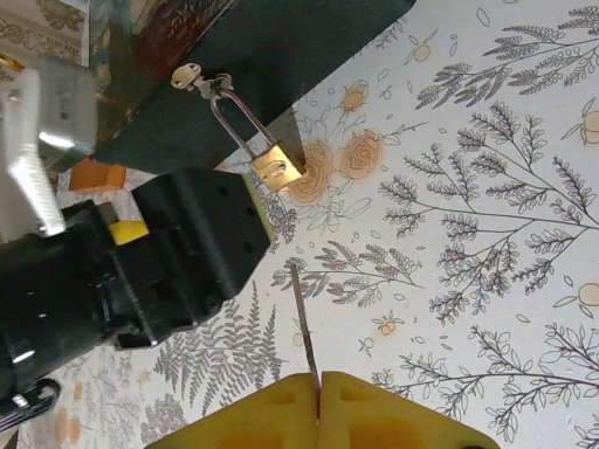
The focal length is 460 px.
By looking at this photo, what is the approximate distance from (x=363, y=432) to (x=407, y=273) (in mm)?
168

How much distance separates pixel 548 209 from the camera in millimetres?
188

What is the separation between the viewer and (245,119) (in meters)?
0.321

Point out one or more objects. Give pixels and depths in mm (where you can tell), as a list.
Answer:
- key (304, 323)
- padlock (274, 166): 289 mm
- box (286, 27): 251 mm

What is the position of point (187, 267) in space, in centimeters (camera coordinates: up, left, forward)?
(-1.8, 4.7, 19.3)

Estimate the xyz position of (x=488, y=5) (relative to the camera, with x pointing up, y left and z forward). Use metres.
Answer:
(0.109, -0.094, 0.222)

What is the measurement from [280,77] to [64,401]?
44.9cm

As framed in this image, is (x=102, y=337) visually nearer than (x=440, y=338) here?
Yes

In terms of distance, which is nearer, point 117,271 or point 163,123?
point 117,271

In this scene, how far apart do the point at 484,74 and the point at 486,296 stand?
10.7 cm

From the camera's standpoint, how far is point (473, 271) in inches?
8.14

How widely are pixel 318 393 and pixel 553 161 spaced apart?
16.1 centimetres

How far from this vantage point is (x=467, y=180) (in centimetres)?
21.6

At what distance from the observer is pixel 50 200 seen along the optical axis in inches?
7.35

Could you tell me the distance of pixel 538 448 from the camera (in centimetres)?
17.6

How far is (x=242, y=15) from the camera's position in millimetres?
237

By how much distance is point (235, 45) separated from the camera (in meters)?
0.255
